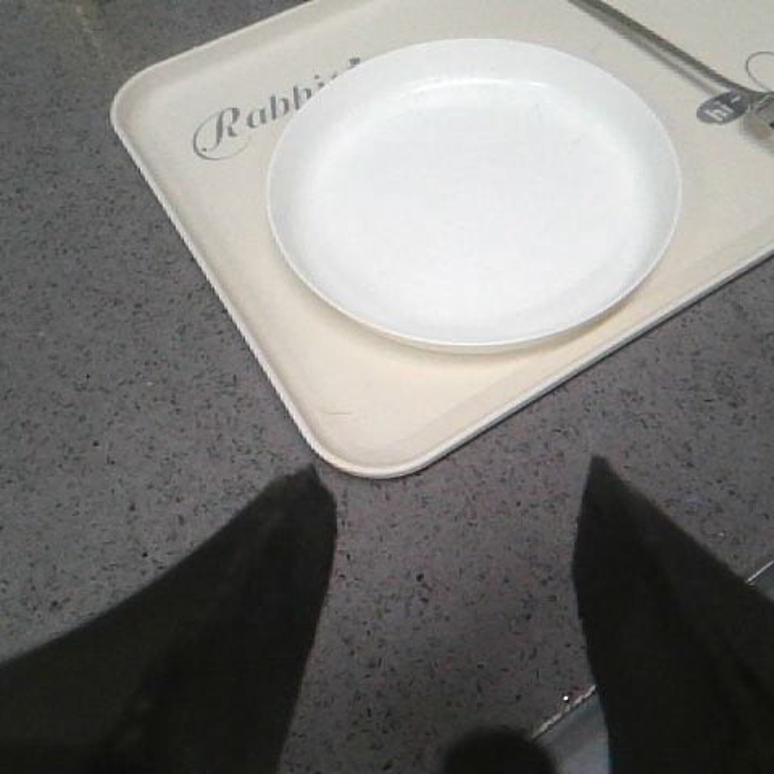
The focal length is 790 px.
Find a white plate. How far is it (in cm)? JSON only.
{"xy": [474, 194], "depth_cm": 36.8}
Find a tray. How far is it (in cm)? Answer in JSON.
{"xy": [381, 407], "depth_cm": 31.3}
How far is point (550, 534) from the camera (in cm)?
28.2
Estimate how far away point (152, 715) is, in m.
0.067
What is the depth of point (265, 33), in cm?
42.7
